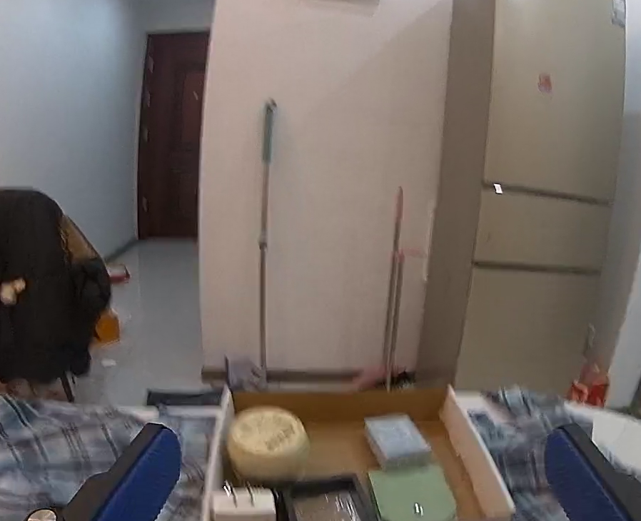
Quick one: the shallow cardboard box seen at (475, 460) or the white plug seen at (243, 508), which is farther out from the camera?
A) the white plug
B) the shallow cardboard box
B
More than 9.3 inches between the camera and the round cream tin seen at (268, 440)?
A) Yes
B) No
A
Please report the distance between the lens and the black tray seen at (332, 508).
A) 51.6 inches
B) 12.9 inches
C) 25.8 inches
B
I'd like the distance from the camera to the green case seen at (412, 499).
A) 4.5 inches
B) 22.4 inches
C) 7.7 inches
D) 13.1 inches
D
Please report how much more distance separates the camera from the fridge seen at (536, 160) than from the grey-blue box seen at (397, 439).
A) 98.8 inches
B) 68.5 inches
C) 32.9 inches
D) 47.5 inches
C
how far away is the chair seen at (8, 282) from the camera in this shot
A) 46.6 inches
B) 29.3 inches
A
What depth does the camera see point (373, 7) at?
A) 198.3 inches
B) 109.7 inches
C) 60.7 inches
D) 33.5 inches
C
